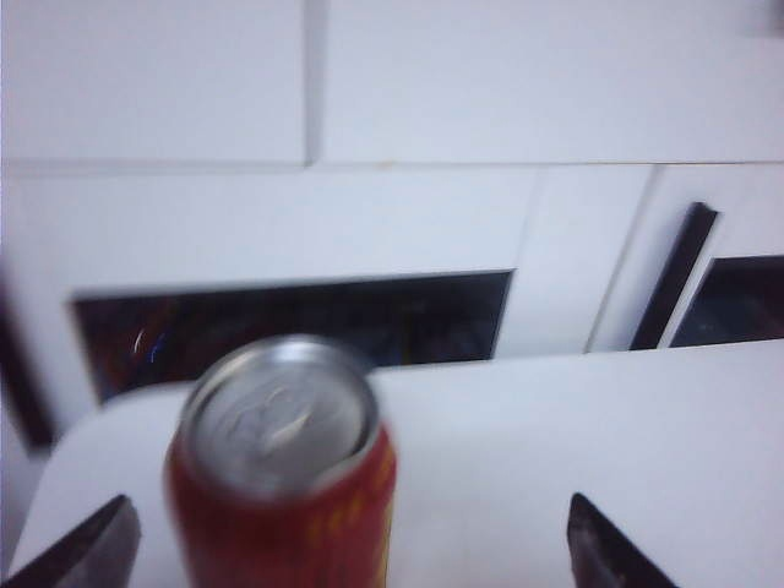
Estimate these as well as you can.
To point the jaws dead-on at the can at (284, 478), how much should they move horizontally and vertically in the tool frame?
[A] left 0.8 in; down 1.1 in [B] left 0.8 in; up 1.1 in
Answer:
A
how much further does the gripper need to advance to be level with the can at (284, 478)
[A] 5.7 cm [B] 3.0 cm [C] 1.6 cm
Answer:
B
